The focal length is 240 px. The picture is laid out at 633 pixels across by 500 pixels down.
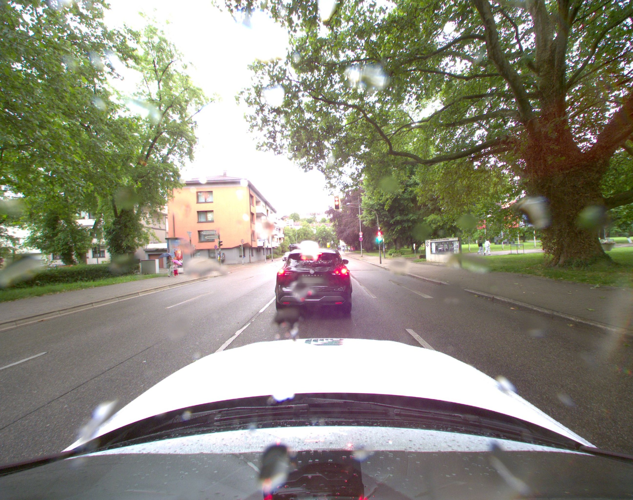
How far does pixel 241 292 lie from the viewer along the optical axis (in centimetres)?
908

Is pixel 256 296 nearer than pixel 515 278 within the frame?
Yes

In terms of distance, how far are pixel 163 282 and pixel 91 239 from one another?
13.8 m

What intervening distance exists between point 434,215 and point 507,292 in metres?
21.5

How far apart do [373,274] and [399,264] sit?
6.59 meters

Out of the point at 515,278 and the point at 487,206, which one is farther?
the point at 487,206

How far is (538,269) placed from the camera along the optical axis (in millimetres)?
9699

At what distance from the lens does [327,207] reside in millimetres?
67191

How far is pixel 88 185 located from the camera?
306 inches

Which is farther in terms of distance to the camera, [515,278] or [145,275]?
[145,275]

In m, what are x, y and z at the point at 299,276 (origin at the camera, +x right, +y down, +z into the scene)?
(-0.49, 0.63, 5.31)

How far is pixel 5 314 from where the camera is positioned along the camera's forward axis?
6815 mm

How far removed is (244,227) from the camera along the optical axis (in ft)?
111

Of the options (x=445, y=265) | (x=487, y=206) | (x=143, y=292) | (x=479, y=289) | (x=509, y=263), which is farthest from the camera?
(x=487, y=206)

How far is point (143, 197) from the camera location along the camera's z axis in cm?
1601

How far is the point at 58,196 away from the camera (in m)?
12.2

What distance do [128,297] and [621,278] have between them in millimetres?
16852

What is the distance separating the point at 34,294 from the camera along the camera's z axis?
963 centimetres

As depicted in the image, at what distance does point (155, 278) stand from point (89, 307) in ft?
26.7

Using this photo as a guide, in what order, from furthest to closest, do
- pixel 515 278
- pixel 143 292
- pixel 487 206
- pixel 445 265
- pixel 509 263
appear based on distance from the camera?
pixel 487 206
pixel 445 265
pixel 509 263
pixel 143 292
pixel 515 278

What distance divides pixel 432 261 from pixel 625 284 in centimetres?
1309

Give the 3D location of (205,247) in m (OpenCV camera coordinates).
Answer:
(-16.51, -0.13, 33.73)

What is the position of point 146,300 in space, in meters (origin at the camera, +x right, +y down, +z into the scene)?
(-6.42, 1.90, 8.72)
